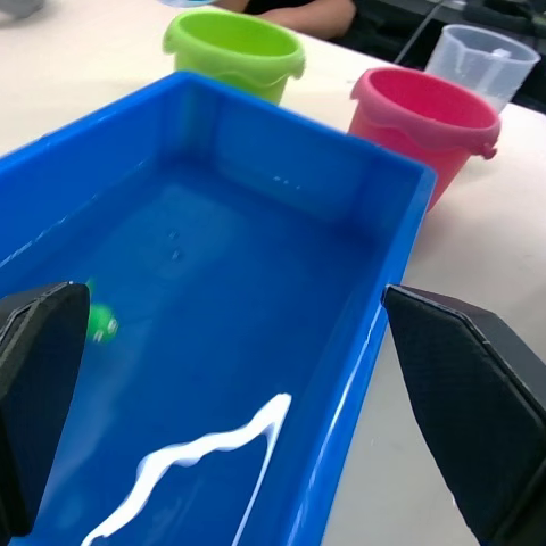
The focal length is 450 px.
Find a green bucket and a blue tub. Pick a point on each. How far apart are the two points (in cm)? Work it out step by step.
Green bucket: at (266, 48), depth ≈ 38.9 cm
Blue tub: at (241, 232), depth ≈ 29.8 cm
Difference across the image ≈ 17.4 cm
Depth difference = 38.9 − 29.8 = 9.1 cm
Distance = √(difference across the image² + depth difference²) = √(17.4² + 9.1²) = 19.6 cm
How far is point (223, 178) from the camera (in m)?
0.33
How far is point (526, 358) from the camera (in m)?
0.06
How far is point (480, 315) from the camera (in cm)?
7.3
